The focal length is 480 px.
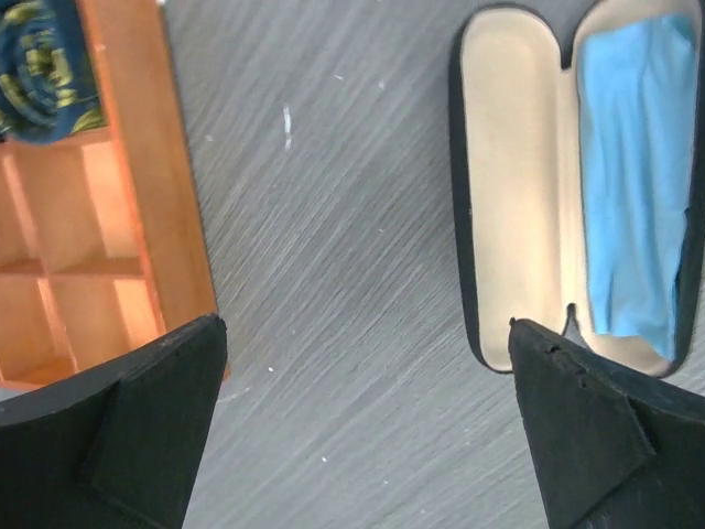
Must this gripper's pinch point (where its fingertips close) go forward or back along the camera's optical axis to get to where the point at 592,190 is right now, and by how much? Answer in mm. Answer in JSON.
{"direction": "forward", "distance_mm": 58}

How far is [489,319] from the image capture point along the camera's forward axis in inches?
10.01

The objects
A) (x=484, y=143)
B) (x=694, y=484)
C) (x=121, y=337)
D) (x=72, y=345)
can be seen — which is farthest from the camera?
(x=121, y=337)

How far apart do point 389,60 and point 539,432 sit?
0.194m

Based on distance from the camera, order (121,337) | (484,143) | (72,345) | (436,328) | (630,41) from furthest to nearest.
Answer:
(121,337) → (72,345) → (436,328) → (484,143) → (630,41)

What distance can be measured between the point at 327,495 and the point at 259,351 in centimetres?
11.4

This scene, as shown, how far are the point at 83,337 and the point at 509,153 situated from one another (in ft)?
1.005

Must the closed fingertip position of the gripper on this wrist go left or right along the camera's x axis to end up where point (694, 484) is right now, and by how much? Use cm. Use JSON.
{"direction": "right", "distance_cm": 4.2}

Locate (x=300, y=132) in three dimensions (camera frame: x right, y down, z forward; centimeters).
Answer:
(-2.9, -7.5, 27.2)

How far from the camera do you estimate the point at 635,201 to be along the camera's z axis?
7.52 inches

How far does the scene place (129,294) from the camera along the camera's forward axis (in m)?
0.355

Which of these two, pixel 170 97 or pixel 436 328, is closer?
pixel 436 328

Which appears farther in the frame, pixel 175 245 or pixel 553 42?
pixel 175 245

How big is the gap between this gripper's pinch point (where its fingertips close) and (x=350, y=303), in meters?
0.138

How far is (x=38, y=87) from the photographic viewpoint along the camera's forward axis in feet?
0.926

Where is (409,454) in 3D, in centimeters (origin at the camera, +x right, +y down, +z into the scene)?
(3.6, 12.1, 29.9)

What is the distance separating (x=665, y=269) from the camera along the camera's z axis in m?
0.180

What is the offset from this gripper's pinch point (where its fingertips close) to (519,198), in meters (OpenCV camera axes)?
(0.079, -0.051, 0.084)

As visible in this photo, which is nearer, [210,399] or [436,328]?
[210,399]

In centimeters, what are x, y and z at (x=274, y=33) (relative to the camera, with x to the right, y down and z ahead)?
(-4.2, -12.6, 26.2)

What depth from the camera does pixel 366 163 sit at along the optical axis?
261 millimetres

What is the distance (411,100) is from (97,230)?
243 millimetres

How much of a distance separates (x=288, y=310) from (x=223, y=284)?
5.0 centimetres

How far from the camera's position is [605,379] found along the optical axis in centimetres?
9.0

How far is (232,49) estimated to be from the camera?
0.275m

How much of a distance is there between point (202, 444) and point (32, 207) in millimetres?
258

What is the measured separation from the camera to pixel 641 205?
18.8cm
